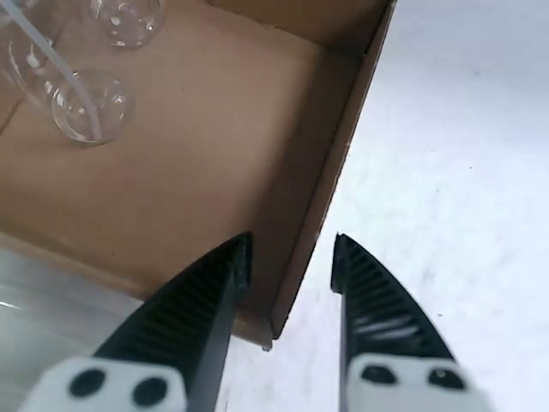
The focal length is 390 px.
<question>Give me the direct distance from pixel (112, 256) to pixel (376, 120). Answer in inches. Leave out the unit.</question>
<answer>5.6</answer>
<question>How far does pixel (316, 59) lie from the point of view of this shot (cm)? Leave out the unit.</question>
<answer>20.5</answer>
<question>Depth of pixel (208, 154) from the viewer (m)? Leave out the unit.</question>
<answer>0.186</answer>
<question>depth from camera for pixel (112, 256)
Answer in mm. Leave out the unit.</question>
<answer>170</answer>
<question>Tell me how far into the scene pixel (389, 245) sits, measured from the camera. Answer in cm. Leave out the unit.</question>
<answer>18.2</answer>
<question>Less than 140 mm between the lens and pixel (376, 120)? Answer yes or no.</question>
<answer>No</answer>
